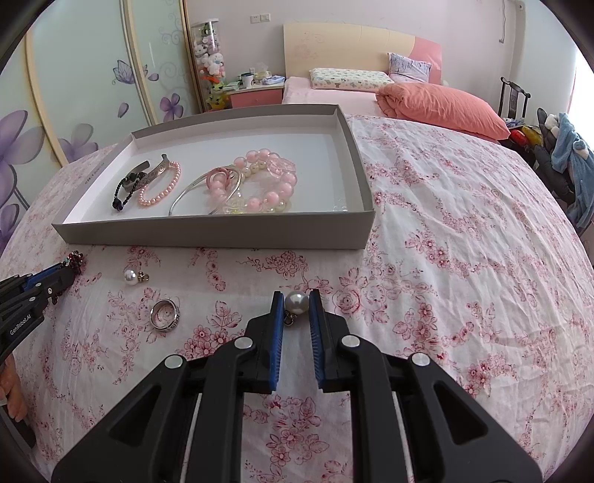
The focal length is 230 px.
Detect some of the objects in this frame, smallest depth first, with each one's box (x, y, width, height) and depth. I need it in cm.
1. silver ring: [150, 299, 30, 33], 11.4 cm
2. pink pearl bracelet: [207, 148, 90, 65], 15.3 cm
3. pink pearl bracelet: [138, 161, 43, 45], 18.8 cm
4. silver bangle: [122, 154, 48, 38], 20.0 cm
5. coral pillow: [376, 82, 134, 58], 77.3 cm
6. patterned pillow: [310, 68, 83, 25], 134.9 cm
7. patterned pillow: [388, 53, 44, 30], 138.4 cm

